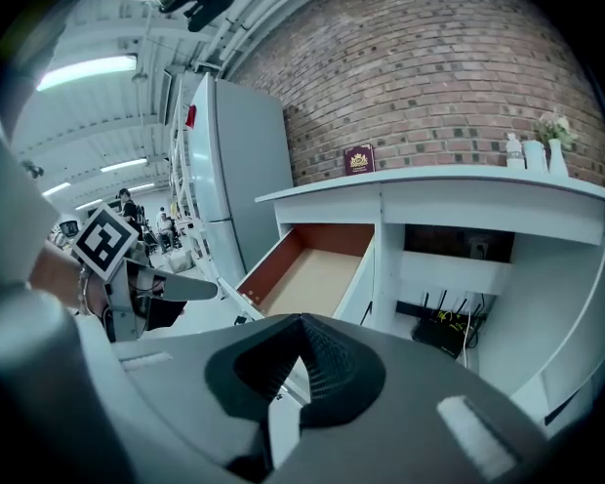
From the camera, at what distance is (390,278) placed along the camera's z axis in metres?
0.412

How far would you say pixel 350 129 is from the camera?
682 mm

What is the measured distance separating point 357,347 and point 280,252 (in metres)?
0.424

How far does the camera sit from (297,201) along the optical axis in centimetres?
39.3

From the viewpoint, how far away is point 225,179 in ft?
2.109

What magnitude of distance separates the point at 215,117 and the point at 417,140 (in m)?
0.982

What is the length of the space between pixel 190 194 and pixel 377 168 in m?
1.261

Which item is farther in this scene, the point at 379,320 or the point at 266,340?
the point at 379,320

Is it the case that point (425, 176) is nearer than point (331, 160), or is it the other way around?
point (425, 176)

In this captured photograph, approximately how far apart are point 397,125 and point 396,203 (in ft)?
2.096

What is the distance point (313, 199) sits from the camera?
13.90 inches

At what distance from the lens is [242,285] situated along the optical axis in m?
0.387

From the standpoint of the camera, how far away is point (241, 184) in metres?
0.713

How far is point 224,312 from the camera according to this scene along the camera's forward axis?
1000mm

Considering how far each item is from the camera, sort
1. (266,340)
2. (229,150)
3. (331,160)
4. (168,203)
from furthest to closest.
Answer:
1. (168,203)
2. (331,160)
3. (229,150)
4. (266,340)

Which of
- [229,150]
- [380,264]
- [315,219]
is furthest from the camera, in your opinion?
[229,150]

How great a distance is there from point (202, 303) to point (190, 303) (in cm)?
15.4

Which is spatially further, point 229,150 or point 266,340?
point 229,150

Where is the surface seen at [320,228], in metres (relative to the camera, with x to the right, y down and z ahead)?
(0.054, -0.040, 0.438)

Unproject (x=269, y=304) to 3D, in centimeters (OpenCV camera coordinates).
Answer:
(-9.7, 18.8, 41.4)

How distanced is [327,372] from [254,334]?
5.0 centimetres

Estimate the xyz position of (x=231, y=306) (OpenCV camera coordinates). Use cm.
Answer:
(-56.7, 52.2, 106.1)

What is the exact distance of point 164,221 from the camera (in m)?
3.434
